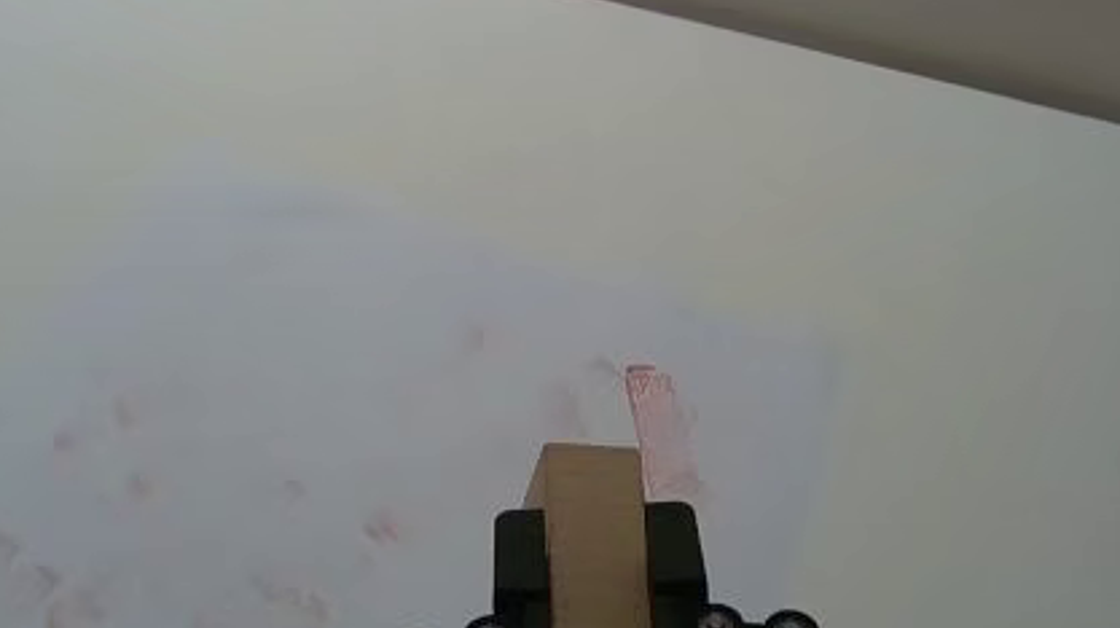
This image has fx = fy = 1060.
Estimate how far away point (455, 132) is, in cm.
37.5
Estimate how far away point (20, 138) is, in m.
0.367
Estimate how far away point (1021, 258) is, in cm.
34.5
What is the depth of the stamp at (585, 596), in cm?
18.2
